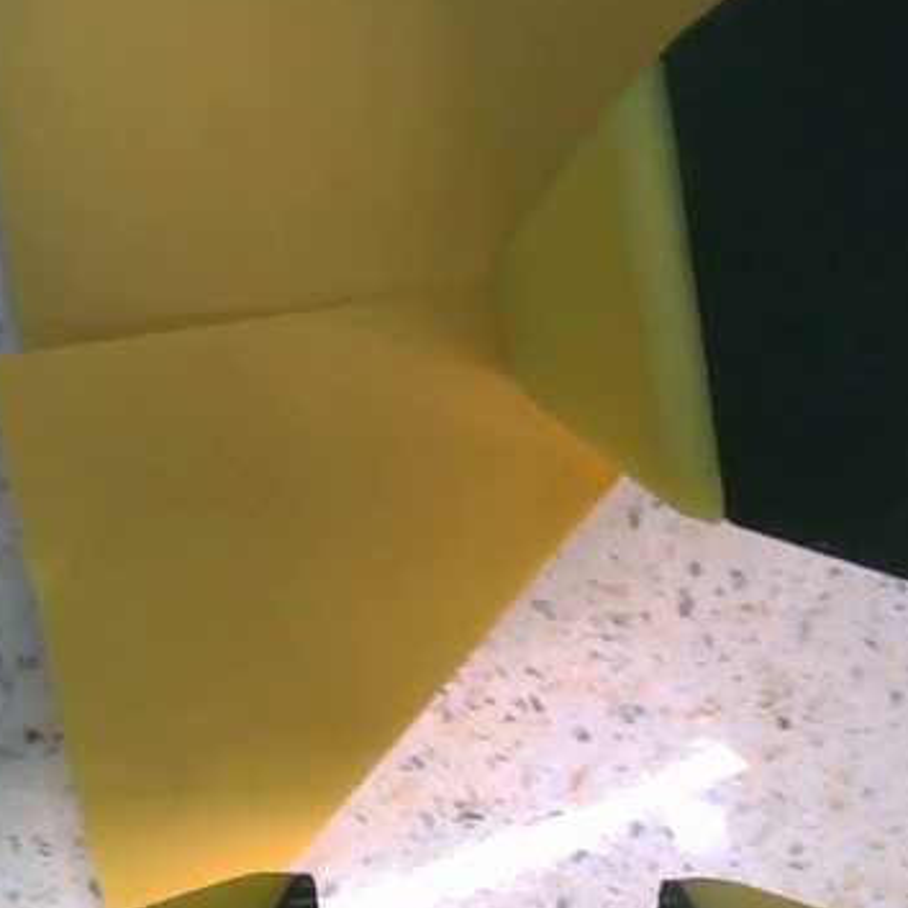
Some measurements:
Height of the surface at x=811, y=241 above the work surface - 76mm.
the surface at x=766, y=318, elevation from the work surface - 72mm.
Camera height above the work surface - 138mm.
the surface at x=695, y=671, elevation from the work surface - 0mm.
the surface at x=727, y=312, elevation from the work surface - 69mm.
